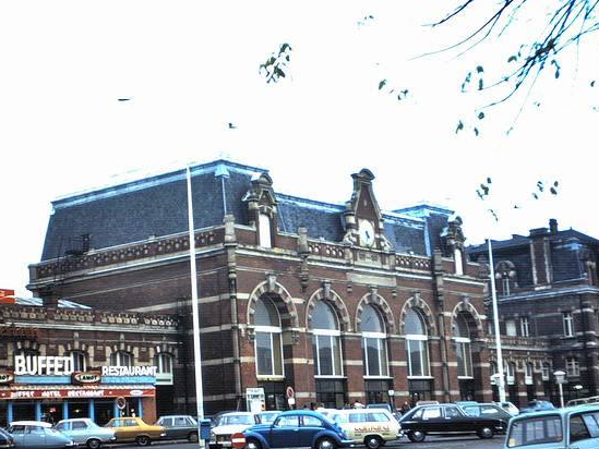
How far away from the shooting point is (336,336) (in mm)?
62371

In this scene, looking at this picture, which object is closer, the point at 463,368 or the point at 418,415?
the point at 418,415

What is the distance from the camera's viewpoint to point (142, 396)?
52.2 meters

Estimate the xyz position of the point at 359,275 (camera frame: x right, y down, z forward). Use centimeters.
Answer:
(381, 323, 6420)

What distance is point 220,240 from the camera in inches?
2205

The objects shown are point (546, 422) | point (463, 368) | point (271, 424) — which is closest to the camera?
point (546, 422)

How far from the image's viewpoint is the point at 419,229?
74305mm

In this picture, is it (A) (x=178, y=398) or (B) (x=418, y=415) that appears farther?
(A) (x=178, y=398)

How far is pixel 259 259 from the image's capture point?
57.5 m

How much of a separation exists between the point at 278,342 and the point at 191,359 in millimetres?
5587

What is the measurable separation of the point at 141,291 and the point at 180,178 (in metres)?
7.16

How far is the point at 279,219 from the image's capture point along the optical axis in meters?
61.7

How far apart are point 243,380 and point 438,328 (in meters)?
20.0

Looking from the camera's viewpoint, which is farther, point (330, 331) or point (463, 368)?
point (463, 368)

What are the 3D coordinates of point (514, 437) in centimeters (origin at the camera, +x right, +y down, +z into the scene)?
(369, 367, 1745)

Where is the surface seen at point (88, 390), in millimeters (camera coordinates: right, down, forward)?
(-10477, 8285, 49547)

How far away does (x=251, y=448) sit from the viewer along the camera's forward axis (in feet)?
112

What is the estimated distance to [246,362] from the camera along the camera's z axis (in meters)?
55.4

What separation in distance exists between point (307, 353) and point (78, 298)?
1480 centimetres

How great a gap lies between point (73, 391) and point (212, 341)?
9.73 meters

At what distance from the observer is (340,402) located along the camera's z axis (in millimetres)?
61595

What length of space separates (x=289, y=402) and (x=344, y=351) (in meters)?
9.89

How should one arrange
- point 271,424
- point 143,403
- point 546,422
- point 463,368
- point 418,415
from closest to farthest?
point 546,422
point 271,424
point 418,415
point 143,403
point 463,368
